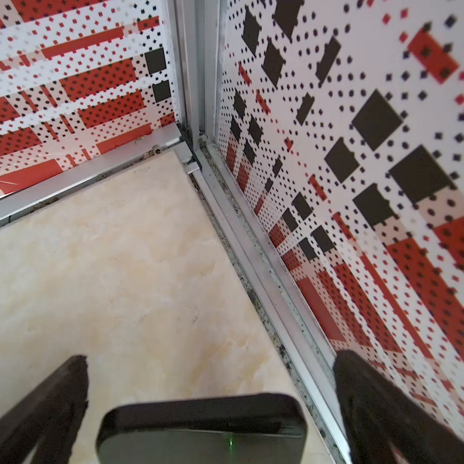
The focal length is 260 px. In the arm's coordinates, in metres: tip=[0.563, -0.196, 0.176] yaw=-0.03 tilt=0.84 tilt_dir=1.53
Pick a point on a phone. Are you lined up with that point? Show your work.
Phone: at (249, 429)
Spot straight below the gripper: (207, 351)
Offset right in the picture ≈ 0.012 m
Offset up in the picture ≈ -0.014 m
Picture right, in the arm's axes = (cos(yaw), sin(yaw)) = (cos(-0.03), sin(-0.03)) = (1.000, -0.030)
Picture up, in the arm's axes = (-sin(yaw), cos(yaw)) = (0.030, 1.000)
Move = offset right × picture right + offset up × picture up = 0.012 × (1.000, -0.030) + (-0.014) × (0.030, 1.000) = (0.012, -0.014) m
New position = tip + move = (0.563, -0.196) + (0.012, -0.014) = (0.575, -0.210) m
Length of the move = √(0.012² + (-0.014)²) = 0.018 m
Lined up (within 0.02 m)? 0.018 < 0.02, so yes
